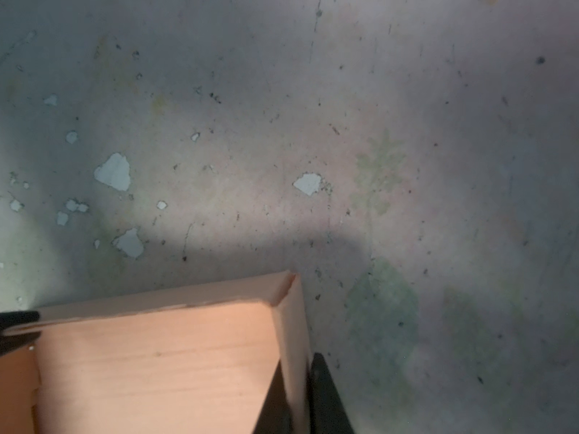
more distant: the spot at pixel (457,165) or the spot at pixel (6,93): spot at pixel (6,93)
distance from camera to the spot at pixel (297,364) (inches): 3.1
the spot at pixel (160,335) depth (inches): 4.5
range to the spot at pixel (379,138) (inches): 4.3
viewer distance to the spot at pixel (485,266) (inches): 3.9
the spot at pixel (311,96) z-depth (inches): 4.6
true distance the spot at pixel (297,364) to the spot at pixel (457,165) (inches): 3.9
